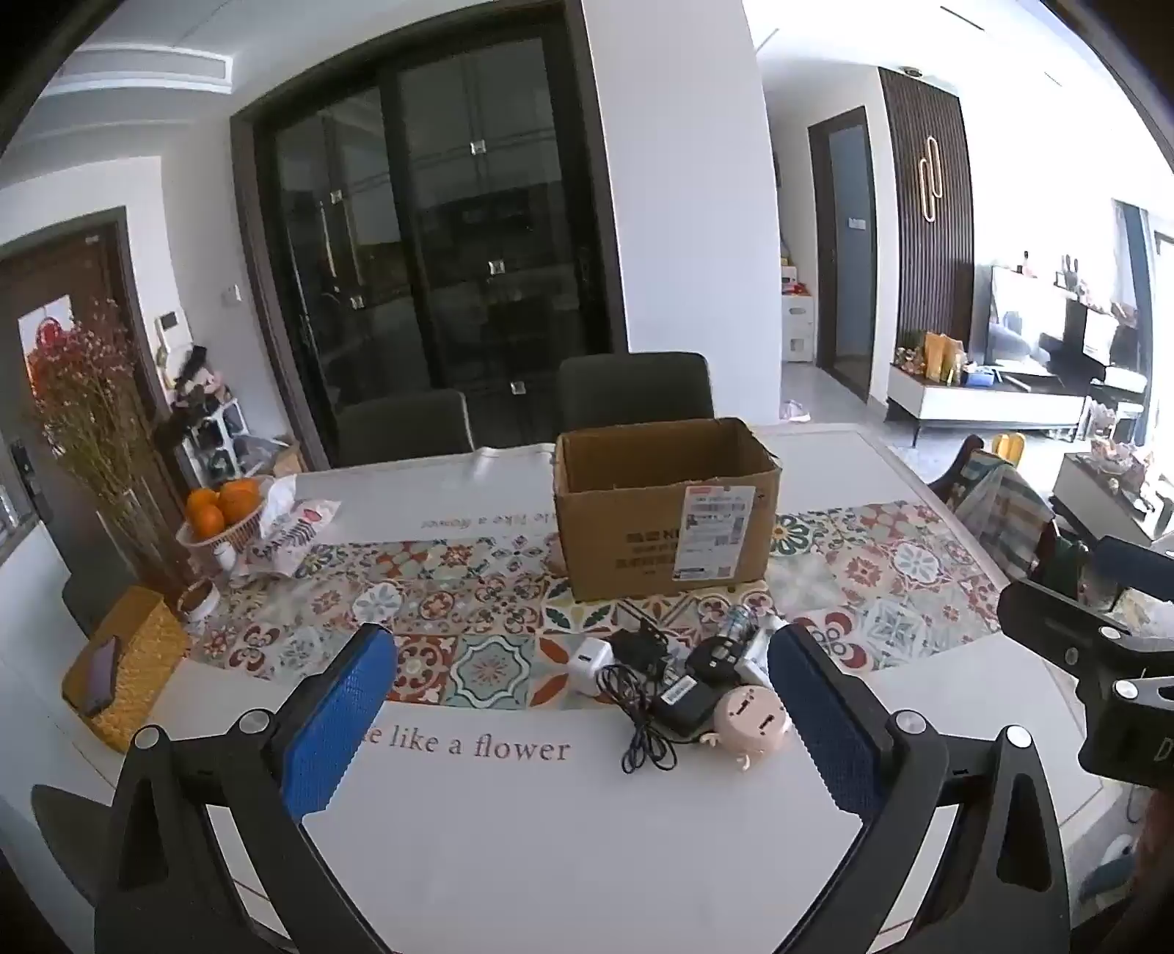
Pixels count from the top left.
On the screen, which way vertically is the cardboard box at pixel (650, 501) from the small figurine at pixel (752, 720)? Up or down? up
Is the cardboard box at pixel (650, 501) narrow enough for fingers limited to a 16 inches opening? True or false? true
